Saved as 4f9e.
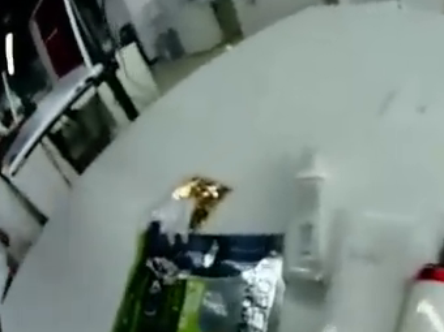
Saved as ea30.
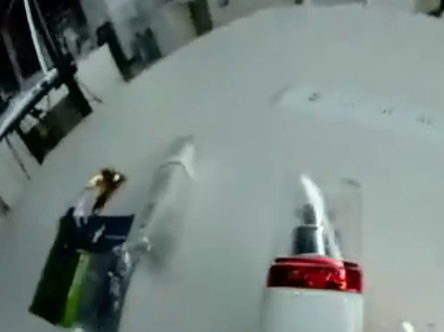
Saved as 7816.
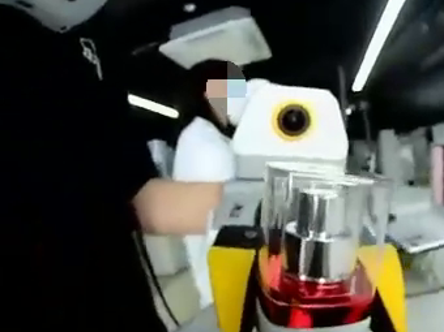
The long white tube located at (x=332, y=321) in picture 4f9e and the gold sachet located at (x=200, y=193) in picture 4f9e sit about 7 inches from each other.
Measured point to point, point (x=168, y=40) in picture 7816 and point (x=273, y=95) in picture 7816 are 108 inches apart.
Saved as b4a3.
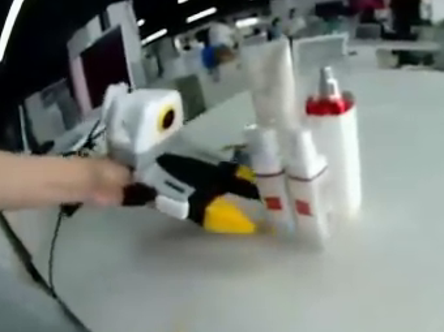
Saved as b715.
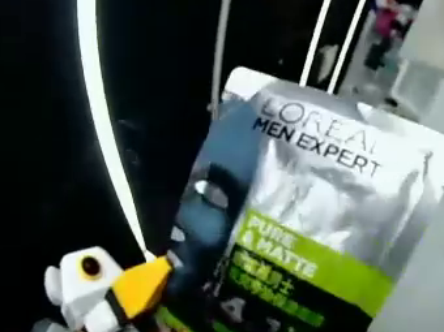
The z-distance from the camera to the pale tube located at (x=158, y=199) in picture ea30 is 8 inches.
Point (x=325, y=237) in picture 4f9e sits 7 inches from the camera.
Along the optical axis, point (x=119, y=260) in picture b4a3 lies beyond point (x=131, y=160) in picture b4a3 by 3 inches.
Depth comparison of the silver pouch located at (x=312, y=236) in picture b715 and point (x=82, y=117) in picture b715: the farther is point (x=82, y=117) in picture b715.
